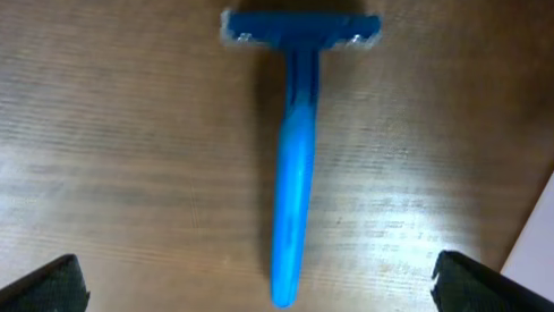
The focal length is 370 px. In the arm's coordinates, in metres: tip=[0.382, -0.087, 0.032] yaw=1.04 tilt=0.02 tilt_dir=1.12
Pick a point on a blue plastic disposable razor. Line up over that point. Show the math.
Blue plastic disposable razor: at (291, 153)
Going straight down, the gripper lands at: (259, 186)
Gap right in the image ≈ 0.008 m
Gap up in the image ≈ 0.021 m
Image right, in the arm's axes = (cos(yaw), sin(yaw)) = (cos(1.04), sin(1.04)) = (0.506, 0.862)
Image up, in the arm's axes = (-sin(yaw), cos(yaw)) = (-0.862, 0.506)
Move = gap right * image right + gap up * image up = 0.008 * (0.506, 0.862) + 0.021 * (-0.862, 0.506) = (-0.014, 0.018) m
Goal = tip + move = (0.382, -0.087) + (-0.014, 0.018) = (0.368, -0.069) m
Length of the move = sqrt((-0.014)^2 + 0.018^2) = 0.023 m
Lined up already (within 0.02 m)? 0.023 >= 0.02, so no
